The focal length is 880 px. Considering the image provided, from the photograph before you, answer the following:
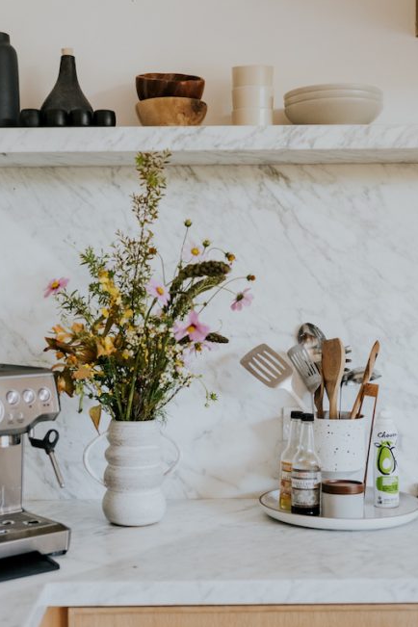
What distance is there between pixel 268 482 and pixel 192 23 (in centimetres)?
106

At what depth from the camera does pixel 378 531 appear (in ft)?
5.65

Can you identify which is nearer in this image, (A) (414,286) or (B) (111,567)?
(B) (111,567)

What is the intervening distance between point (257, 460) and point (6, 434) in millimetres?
690

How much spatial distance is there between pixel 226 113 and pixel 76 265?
48 cm

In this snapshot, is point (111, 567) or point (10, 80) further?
point (10, 80)

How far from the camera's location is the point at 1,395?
1507 mm

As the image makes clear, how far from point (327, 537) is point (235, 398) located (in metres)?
0.43

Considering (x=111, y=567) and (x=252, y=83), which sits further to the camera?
(x=252, y=83)

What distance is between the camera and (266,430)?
79.2 inches

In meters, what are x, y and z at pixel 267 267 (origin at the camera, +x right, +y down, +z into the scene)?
(0.13, -0.11, 2.01)

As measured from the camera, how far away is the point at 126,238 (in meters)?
1.99

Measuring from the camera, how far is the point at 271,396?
2011 millimetres

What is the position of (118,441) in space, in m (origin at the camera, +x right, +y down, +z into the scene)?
(-0.18, 0.25, 1.72)

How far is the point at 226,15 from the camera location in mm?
1994

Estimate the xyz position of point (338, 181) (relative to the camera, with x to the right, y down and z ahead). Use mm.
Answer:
(294, -300, 2013)

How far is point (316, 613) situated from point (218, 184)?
3.19 ft

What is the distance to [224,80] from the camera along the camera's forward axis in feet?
6.53

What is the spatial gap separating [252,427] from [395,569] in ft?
1.91

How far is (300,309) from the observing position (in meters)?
2.02

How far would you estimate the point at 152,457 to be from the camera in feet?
5.69
